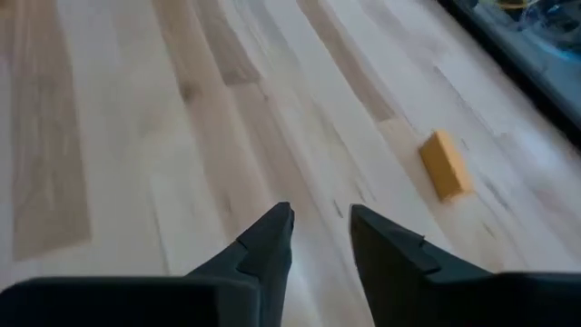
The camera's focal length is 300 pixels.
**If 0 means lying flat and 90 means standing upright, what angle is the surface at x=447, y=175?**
Approx. 82 deg.

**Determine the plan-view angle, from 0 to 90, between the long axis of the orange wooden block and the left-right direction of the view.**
Approx. 77 deg.

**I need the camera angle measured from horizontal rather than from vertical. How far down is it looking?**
Approx. 59 deg.

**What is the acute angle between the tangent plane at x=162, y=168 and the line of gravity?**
Approx. 90 deg.

